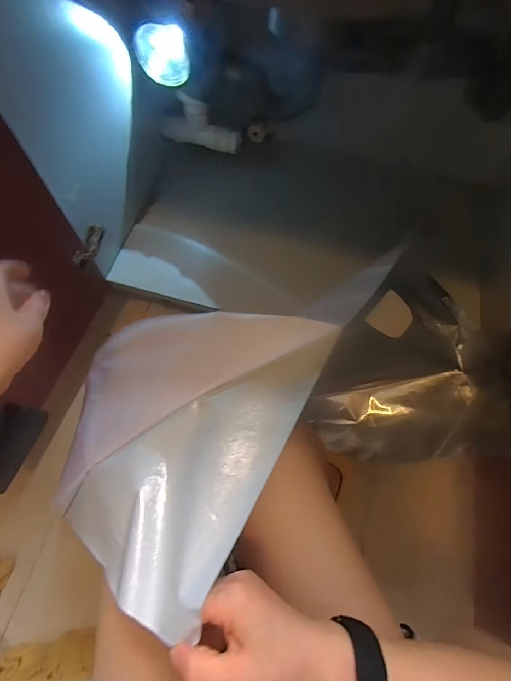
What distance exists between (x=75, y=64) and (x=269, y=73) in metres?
0.331

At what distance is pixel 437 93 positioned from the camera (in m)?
0.626

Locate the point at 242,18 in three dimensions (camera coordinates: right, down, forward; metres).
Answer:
(-0.021, -0.537, 0.580)

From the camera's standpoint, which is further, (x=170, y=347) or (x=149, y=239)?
(x=149, y=239)

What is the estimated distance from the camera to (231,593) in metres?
0.249

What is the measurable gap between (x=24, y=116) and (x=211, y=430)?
464 mm

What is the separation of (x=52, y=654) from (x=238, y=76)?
42.23 inches

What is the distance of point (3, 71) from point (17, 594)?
2.660ft

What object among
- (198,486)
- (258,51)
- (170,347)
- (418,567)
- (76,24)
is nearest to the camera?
(198,486)

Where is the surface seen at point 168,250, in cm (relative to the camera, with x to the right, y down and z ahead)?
(-19.4, -20.0, 77.5)

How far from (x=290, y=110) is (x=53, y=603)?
1029 millimetres

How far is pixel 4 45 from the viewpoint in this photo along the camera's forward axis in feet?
1.308

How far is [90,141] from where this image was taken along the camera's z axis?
0.587 meters

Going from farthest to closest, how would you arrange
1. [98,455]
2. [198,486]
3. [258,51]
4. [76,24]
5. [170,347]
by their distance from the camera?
[258,51] > [76,24] > [170,347] > [98,455] > [198,486]

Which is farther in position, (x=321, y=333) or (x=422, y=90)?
(x=422, y=90)

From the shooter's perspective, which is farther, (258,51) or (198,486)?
(258,51)

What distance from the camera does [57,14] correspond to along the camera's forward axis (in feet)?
1.539

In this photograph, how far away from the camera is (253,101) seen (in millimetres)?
706

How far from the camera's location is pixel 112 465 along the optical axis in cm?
34.2

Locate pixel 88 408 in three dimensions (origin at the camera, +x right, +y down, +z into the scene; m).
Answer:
(-0.199, 0.081, 0.414)

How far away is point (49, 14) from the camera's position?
17.90 inches

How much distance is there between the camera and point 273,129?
0.884 metres

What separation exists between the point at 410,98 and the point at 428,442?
0.639 meters
